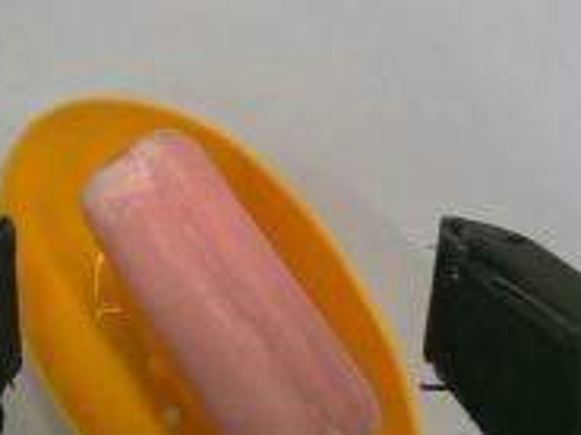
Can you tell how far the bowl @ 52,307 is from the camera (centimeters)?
16.3 cm
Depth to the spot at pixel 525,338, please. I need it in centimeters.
8.5 cm
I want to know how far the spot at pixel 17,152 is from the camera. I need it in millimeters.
163 mm
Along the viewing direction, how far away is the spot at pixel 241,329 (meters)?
0.140 m
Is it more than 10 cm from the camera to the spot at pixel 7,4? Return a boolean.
true
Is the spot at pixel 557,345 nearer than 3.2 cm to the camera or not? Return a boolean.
false
